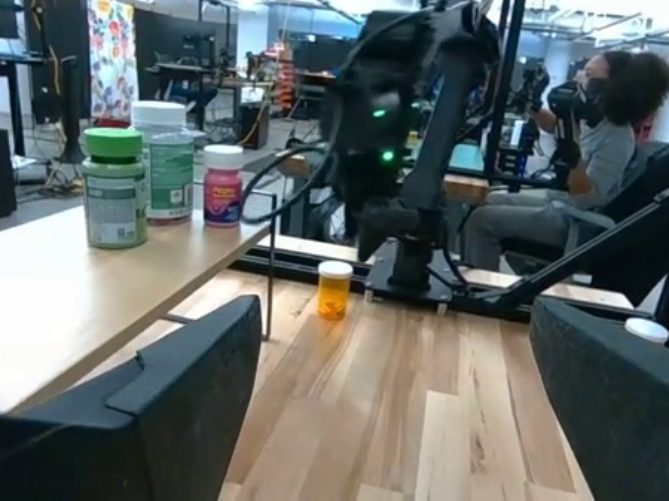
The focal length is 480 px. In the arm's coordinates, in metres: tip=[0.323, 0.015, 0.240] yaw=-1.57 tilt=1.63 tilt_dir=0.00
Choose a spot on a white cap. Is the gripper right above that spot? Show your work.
White cap: pixel (222, 153)
Spot straight below the gripper: below the image
Error right in the image ≈ -0.150 m
Error up in the image ≈ 0.385 m
Image right, in the arm's axes = (cos(yaw), sin(yaw)) = (cos(-1.57), sin(-1.57)) = (0.001, -1.000)
Image up, in the arm's axes = (-sin(yaw), cos(yaw)) = (1.000, 0.001)
Move = error right × image right + error up × image up = -0.150 × (0.001, -1.000) + 0.385 × (1.000, 0.001) = (0.385, 0.150) m
New position = tip + move = (0.323, 0.015) + (0.385, 0.150) = (0.708, 0.165) m
Length of the move = √(0.385² + 0.150²) = 0.413 m
Lined up (within 0.02 m)? 0.413 ≥ 0.02, so no
